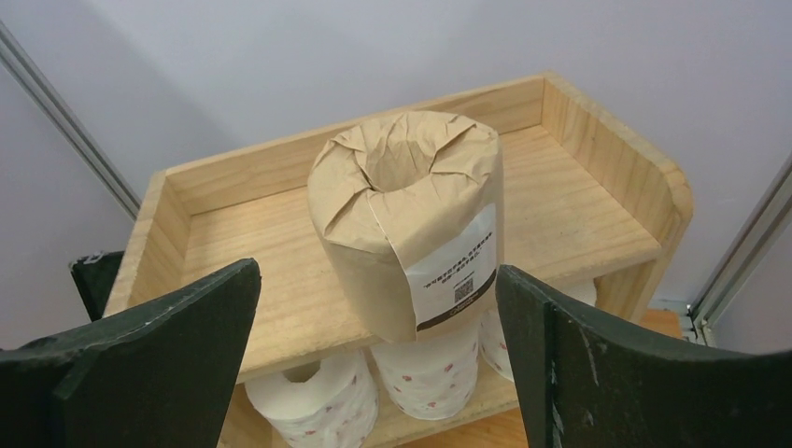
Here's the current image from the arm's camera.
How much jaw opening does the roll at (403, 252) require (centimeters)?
10.3 cm
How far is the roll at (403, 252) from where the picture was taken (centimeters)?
19.0 cm
